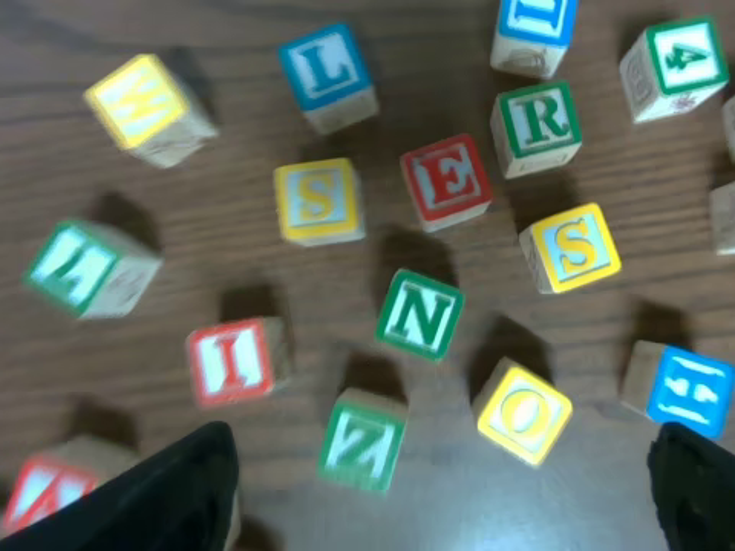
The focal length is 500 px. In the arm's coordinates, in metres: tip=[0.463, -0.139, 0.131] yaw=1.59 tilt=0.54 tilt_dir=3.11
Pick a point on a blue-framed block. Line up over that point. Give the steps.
Blue-framed block: pixel (328, 77)
Where the gripper would land: (427, 374)
Offset right in the picture ≈ -0.043 m
Offset up in the picture ≈ 0.123 m
Picture right, in the arm's axes = (cos(yaw), sin(yaw)) = (cos(1.59), sin(1.59)) = (-0.019, 1.000)
Picture up, in the arm's axes = (-sin(yaw), cos(yaw)) = (-1.000, -0.019)
Move = offset right × picture right + offset up × picture up = -0.043 × (-0.019, 1.000) + 0.123 × (-1.000, -0.019) = (-0.122, -0.045) m
Target = tip + move = (0.463, -0.139) + (-0.122, -0.045) = (0.341, -0.184) m
Length of the move = √((-0.122)² + (-0.045)²) = 0.130 m
Lined up before moving (within 0.02 m)? 0.130 ≥ 0.02, so no
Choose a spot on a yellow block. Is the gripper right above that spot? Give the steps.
Yellow block: pixel (137, 100)
Where the gripper would land: (427, 374)
Offset right in the picture ≈ -0.120 m
Offset up in the picture ≈ 0.113 m
Picture right, in the arm's axes = (cos(yaw), sin(yaw)) = (cos(1.59), sin(1.59)) = (-0.019, 1.000)
Picture up, in the arm's axes = (-sin(yaw), cos(yaw)) = (-1.000, -0.019)
Move = offset right × picture right + offset up × picture up = -0.120 × (-0.019, 1.000) + 0.113 × (-1.000, -0.019) = (-0.111, -0.122) m
Target = tip + move = (0.463, -0.139) + (-0.111, -0.122) = (0.352, -0.261) m
Length of the move = √((-0.111)² + (-0.122)²) = 0.165 m
Lined up (within 0.02 m)? 0.165 ≥ 0.02, so no
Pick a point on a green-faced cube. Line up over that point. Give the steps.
Green-faced cube: pixel (92, 270)
Where the gripper would land: (427, 374)
Offset right in the picture ≈ -0.135 m
Offset up in the picture ≈ 0.044 m
Picture right, in the arm's axes = (cos(yaw), sin(yaw)) = (cos(1.59), sin(1.59)) = (-0.019, 1.000)
Picture up, in the arm's axes = (-sin(yaw), cos(yaw)) = (-1.000, -0.019)
Move = offset right × picture right + offset up × picture up = -0.135 × (-0.019, 1.000) + 0.044 × (-1.000, -0.019) = (-0.041, -0.136) m
Target = tip + move = (0.463, -0.139) + (-0.041, -0.136) = (0.422, -0.275) m
Length of the move = √((-0.041)² + (-0.136)²) = 0.142 m
Lined up before moving (within 0.02 m)? 0.142 ≥ 0.02, so no
